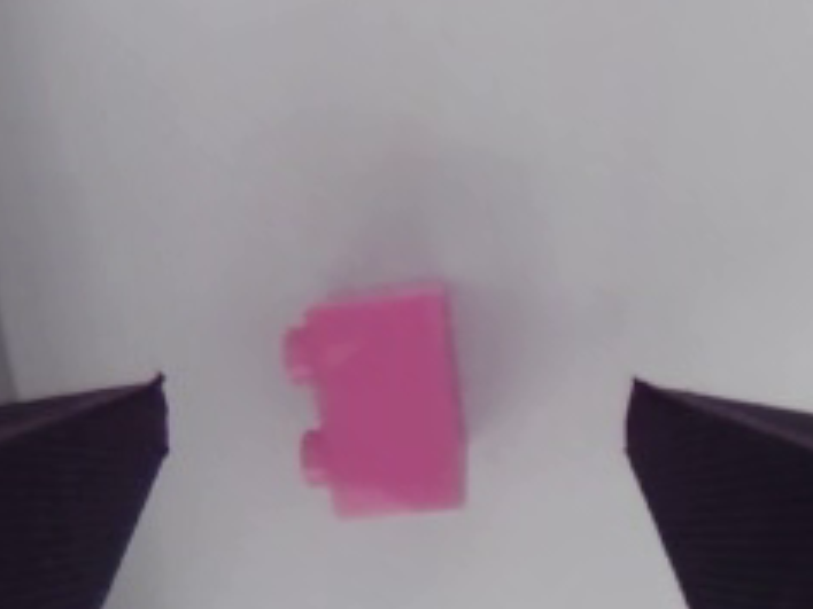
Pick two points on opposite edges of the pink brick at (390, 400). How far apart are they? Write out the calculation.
True size ≈ 2.0 cm
Edge pixels: (316, 408), (460, 393)
Apparent size = √((460 − 316)² + (408 − 393)²) = 145 px
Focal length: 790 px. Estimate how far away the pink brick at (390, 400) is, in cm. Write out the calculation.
Distance = focal length × true size ÷ apparent size = 790 × 2.0 ÷ 145 = 10.9 cm
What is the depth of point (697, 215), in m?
0.134
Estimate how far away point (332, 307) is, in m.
0.111
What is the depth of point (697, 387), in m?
0.134
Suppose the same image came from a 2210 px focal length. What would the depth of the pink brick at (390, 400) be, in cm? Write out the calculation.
Distance = focal length × true size ÷ apparent size = 2210 × 2.0 ÷ 145 = 30.5 cm
